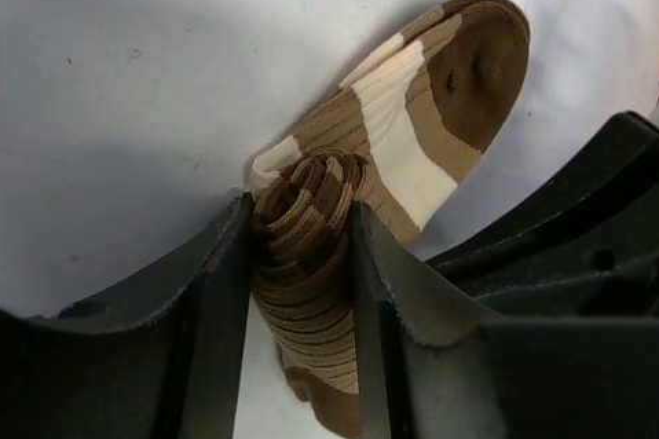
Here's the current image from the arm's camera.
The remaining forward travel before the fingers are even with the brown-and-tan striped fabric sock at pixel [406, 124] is 4.0 centimetres.
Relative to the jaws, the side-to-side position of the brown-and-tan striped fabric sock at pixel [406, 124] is 3.3 centimetres right.
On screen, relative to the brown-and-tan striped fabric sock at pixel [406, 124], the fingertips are lower.
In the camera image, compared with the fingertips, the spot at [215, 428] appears lower.
